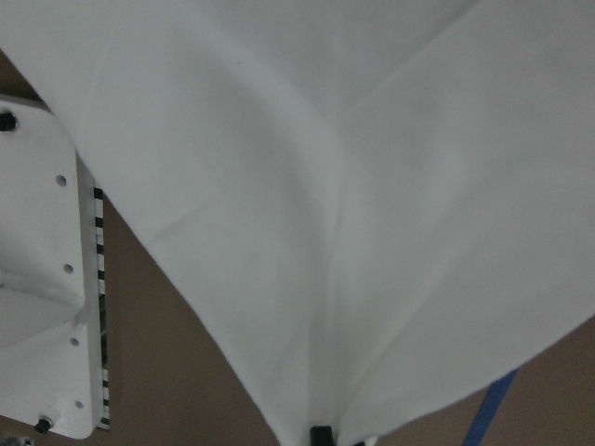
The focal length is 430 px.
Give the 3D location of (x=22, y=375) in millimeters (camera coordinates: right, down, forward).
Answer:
(-209, 117, 324)

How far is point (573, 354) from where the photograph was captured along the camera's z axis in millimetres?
240

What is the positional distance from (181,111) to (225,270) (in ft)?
0.281

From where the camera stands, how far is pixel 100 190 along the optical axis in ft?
0.850

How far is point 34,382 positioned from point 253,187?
0.807ft

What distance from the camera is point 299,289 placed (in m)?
0.218

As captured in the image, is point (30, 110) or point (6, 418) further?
point (6, 418)

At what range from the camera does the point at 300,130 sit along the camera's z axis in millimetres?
216

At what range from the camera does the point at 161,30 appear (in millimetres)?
209

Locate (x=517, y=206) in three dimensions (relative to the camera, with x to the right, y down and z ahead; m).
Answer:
(0.106, -0.007, 0.208)

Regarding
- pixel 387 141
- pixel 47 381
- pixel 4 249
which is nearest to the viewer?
pixel 387 141

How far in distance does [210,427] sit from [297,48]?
26.9 cm

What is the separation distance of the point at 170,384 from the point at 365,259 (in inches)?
7.32

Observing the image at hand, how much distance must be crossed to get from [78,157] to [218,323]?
12.7 cm

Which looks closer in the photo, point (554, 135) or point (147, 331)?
point (554, 135)

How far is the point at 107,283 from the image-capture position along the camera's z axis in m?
0.287

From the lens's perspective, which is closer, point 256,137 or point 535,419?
point 256,137

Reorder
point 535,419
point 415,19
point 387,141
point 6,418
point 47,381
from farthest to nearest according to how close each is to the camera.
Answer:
point 6,418 → point 47,381 → point 535,419 → point 387,141 → point 415,19

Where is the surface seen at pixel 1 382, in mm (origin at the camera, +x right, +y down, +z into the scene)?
(-231, 125, 332)

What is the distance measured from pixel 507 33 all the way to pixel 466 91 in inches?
1.10

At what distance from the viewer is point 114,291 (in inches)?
11.33

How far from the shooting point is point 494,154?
0.204 metres

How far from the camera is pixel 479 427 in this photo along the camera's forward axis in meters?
0.272
